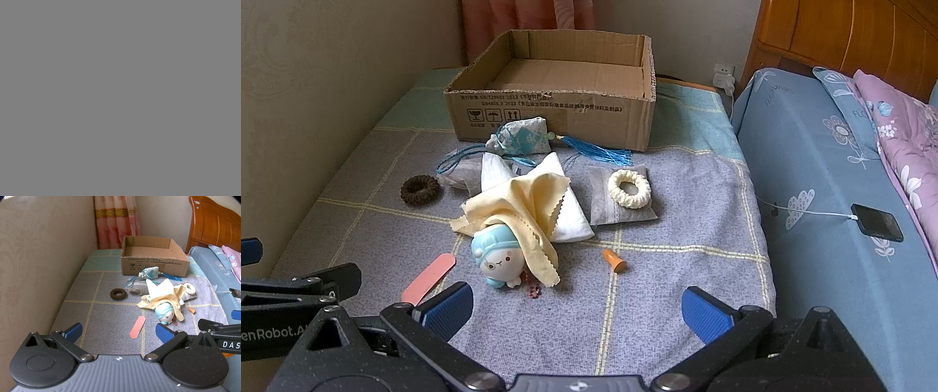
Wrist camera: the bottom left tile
Prompt: Estimate the camera's range to the brown scrunchie at (118, 293).
Response: 35cm

Prompt: Hey, which is nearer the camera, the cream scrunchie at (190, 287) or the wall at (37, 256)?
Response: The wall

Prompt: Tell me how far it is between the wall at (37, 256) and the cream scrunchie at (190, 287).
Response: 47cm

